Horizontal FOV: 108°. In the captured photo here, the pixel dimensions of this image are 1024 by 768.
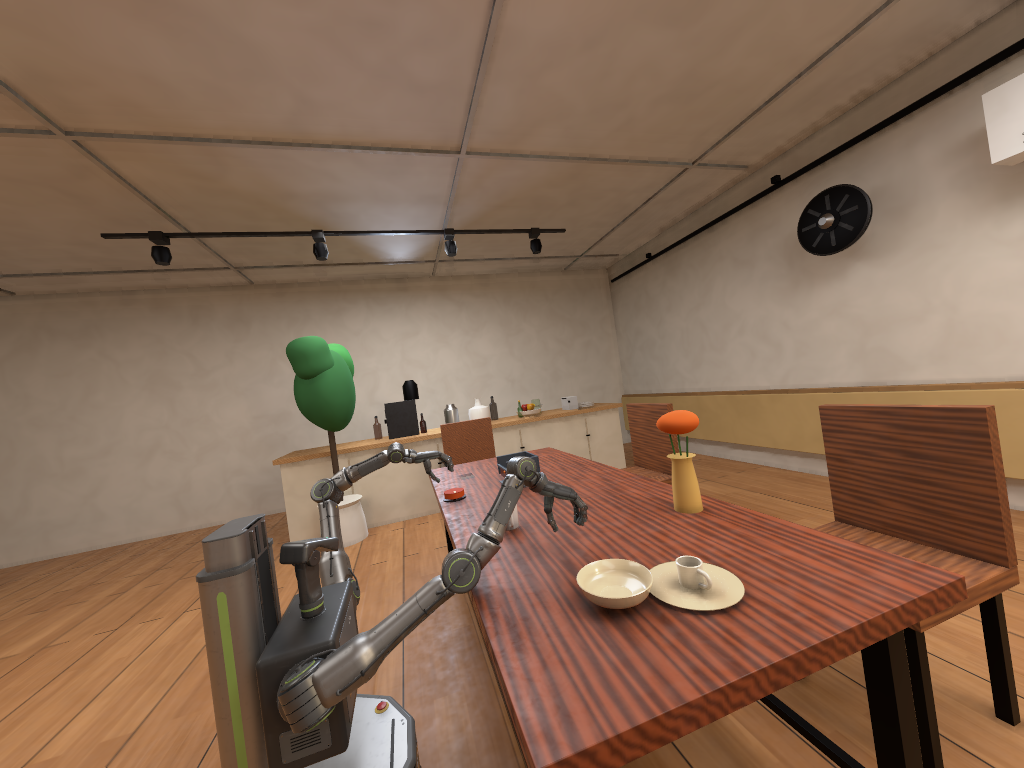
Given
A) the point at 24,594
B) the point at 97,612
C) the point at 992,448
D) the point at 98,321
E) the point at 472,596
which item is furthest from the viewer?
the point at 98,321

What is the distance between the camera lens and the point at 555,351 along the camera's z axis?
6.53 meters

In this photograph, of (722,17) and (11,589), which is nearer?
(722,17)

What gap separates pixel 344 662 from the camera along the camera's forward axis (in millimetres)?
866

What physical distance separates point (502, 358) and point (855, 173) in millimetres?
4572

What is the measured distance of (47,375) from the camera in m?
4.60

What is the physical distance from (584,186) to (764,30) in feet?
5.74

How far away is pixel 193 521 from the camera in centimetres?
494.6

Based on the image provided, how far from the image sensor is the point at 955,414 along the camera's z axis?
4.114ft

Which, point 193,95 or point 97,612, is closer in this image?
point 193,95

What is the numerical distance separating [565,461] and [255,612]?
1810 millimetres

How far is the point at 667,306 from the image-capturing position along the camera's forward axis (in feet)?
18.10

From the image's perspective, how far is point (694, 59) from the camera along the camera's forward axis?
7.890 ft

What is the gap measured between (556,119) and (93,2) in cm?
248.2

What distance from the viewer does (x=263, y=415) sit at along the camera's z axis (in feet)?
17.16

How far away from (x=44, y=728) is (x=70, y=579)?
2960mm

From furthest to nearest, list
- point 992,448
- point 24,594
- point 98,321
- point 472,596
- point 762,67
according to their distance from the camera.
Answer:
point 98,321, point 24,594, point 762,67, point 992,448, point 472,596

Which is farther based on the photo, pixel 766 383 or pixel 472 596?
pixel 766 383

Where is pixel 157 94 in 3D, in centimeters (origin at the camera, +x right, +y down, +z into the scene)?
(-203.4, -166.1, 213.1)

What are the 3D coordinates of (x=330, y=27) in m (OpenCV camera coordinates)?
(-0.924, -1.816, 1.892)

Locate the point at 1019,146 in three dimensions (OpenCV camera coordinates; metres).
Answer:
(2.899, -1.356, 2.121)

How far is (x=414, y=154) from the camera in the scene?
291.2 centimetres

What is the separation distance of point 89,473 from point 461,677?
19.250 ft
